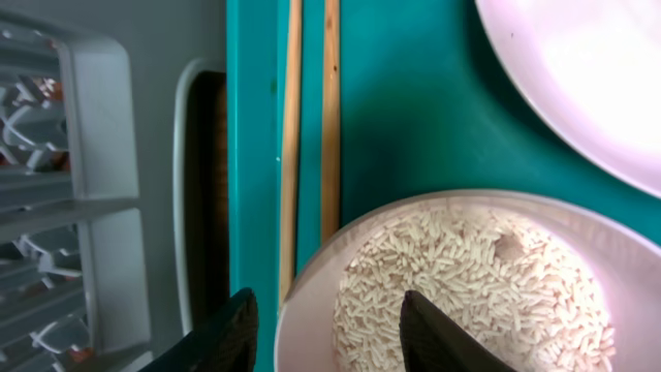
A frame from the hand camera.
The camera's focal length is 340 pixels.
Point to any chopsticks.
331,124
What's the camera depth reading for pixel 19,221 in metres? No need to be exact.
about 0.09 metres
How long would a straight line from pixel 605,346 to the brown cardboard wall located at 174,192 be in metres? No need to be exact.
I can't tell, because I don't see any brown cardboard wall.
